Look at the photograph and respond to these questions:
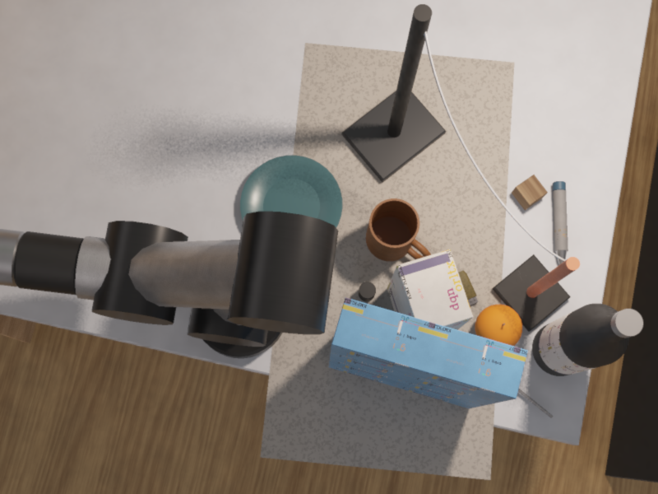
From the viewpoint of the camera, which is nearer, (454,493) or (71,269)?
(71,269)

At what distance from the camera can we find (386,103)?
1.351 meters

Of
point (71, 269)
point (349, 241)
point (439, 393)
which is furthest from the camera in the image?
point (349, 241)

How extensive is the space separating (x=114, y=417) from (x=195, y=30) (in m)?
0.921

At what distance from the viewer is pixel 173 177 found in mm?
1341

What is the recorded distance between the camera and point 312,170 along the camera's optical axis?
133.2 cm

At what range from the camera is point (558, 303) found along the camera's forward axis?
1293mm

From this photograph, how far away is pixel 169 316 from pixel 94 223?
296mm

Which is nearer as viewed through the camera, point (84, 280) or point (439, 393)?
point (84, 280)

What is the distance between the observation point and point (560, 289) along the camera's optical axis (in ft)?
4.254

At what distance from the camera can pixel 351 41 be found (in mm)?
1387

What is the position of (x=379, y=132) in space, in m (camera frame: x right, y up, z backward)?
(0.074, 0.167, -1.342)

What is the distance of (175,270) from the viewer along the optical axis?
39.93 inches

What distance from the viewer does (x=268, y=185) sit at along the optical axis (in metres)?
1.333

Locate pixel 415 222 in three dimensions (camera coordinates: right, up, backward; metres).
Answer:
(0.118, 0.033, -1.251)

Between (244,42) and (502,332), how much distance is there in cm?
57.5

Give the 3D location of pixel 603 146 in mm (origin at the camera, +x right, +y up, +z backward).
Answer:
(405, 148, -1357)

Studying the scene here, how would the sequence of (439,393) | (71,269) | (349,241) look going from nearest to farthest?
(71,269)
(439,393)
(349,241)

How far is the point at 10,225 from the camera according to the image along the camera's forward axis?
4.343 ft

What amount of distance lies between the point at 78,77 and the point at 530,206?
696mm

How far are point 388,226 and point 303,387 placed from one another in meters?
0.259

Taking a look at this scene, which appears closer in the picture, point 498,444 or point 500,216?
point 500,216

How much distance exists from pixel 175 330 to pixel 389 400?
31.6 cm
